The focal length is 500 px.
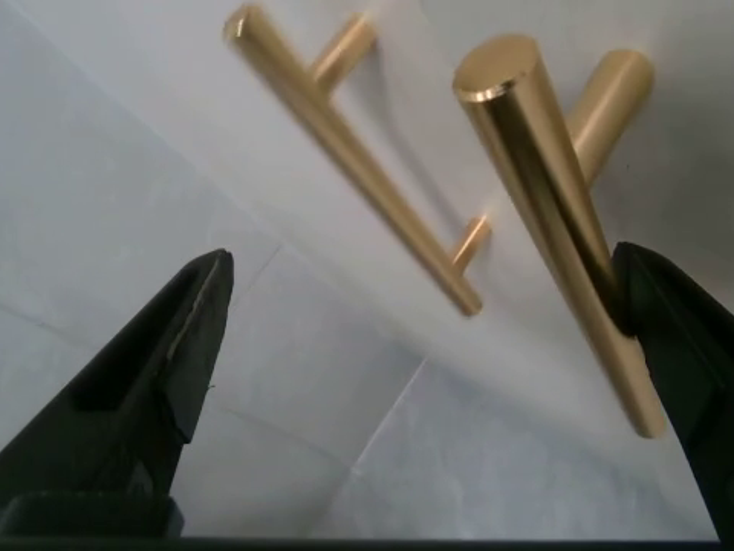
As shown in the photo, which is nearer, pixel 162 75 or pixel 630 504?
pixel 162 75

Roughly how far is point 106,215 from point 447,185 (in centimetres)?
40.3

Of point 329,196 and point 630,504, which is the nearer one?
point 329,196

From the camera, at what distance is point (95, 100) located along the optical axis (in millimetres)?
446

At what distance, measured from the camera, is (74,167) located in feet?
1.489

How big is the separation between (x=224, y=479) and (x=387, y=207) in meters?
0.625

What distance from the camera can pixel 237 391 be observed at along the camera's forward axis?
641 millimetres

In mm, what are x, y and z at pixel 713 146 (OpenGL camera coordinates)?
(78, 29, -109)

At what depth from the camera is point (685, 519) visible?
1.831 feet

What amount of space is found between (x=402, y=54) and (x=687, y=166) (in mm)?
81

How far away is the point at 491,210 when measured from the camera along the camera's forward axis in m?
0.189

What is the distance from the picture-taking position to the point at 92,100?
0.445 m

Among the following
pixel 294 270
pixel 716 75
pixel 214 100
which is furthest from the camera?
pixel 294 270

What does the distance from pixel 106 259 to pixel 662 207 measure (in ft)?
1.615

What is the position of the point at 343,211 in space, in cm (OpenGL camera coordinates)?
(-1.6, 4.5, -35.5)

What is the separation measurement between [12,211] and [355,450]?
0.588 metres

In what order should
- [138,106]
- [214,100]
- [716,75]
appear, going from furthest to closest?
[138,106] > [214,100] > [716,75]

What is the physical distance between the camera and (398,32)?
0.136m

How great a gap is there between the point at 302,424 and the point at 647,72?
695 mm

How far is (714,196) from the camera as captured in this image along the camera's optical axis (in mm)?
120

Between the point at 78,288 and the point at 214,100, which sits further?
the point at 78,288

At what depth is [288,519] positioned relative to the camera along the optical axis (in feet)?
2.544

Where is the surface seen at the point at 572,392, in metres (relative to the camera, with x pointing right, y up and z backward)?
(0.161, -0.091, -0.384)
